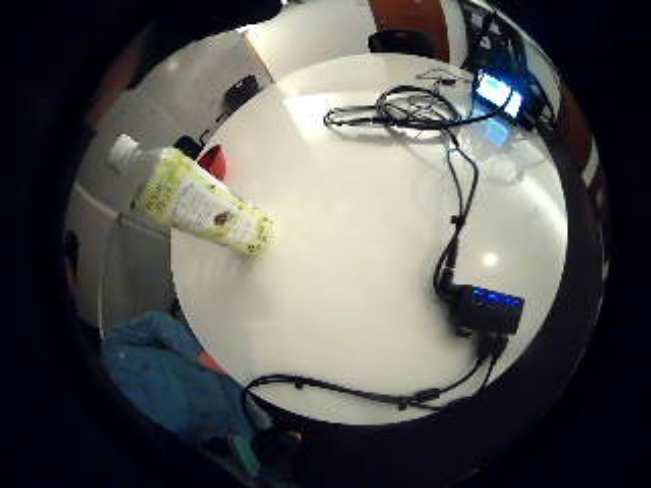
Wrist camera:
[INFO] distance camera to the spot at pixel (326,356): 4.7 in
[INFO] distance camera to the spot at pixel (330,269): 6.1 in
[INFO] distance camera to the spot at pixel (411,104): 9.1 in
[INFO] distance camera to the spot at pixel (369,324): 4.8 in
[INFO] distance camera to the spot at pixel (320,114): 11.8 in
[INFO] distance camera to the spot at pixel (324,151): 9.2 in
